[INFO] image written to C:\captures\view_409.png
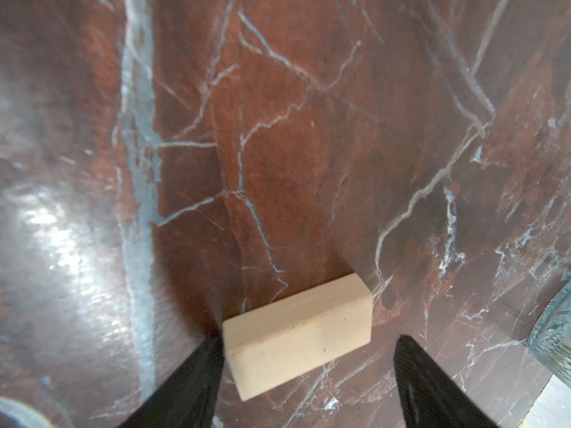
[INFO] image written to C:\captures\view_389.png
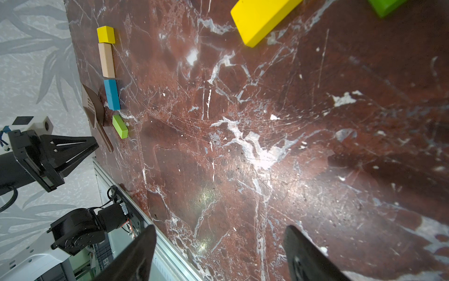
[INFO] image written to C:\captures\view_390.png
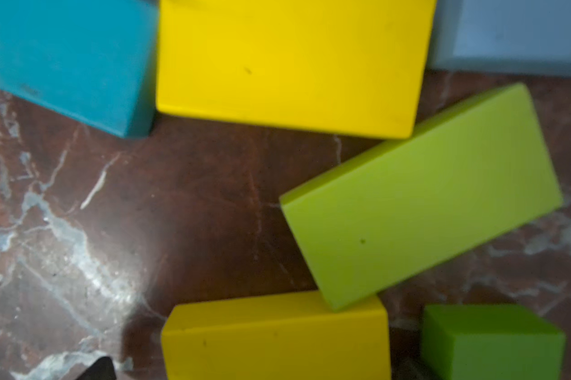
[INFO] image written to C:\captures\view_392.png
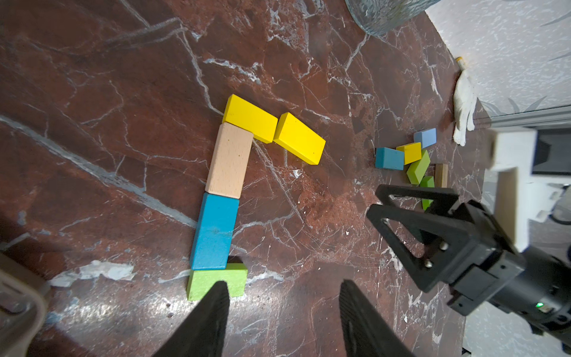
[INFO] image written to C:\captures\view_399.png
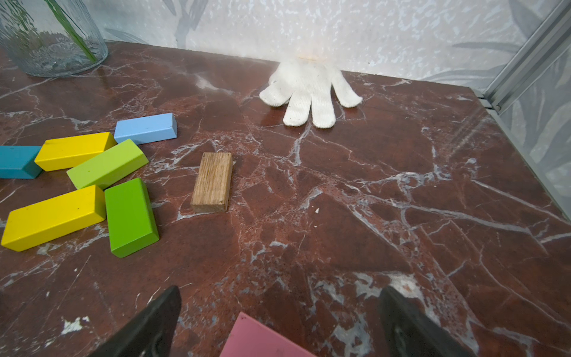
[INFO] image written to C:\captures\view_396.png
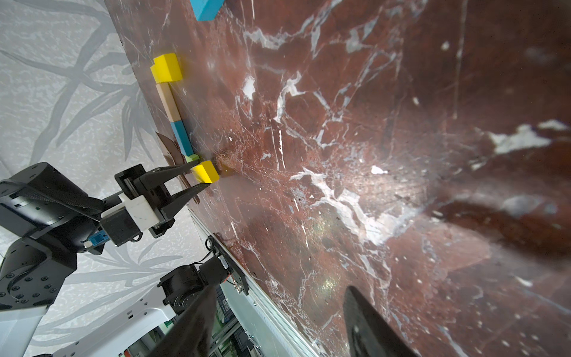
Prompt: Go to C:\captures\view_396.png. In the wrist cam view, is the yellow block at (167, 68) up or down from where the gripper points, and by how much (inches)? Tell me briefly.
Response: You need 3.6 in up.

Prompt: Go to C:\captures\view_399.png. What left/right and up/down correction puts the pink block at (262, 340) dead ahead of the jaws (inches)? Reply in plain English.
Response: 0.4 in to the left and 2.0 in down to line up with the pink block at (262, 340).

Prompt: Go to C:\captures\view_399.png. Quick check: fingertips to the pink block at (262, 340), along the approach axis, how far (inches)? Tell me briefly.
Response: Around 0.3 in to go.

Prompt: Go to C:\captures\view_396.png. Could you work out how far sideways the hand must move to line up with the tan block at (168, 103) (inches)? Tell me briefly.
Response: 7.5 in to the left, more or less.

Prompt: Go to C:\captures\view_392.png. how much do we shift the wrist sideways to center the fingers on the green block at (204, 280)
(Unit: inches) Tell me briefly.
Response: Looks like 2.7 in to the left.

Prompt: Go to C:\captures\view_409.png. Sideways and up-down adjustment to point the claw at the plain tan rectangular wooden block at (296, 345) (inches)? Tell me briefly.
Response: Roughly 0.2 in to the left and 0.2 in up.

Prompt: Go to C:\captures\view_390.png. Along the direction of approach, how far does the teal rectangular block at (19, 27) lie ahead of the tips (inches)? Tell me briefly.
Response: The teal rectangular block at (19, 27): 0.7 in.

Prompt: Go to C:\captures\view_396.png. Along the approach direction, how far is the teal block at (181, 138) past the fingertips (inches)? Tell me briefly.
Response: About 11.6 in.

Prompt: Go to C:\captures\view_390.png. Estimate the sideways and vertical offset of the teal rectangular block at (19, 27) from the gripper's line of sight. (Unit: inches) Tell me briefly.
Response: Go 2.2 in to the left and 3.5 in up.

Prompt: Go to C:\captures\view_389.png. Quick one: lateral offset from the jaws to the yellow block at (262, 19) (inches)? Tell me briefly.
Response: Roughly 1.2 in to the right.

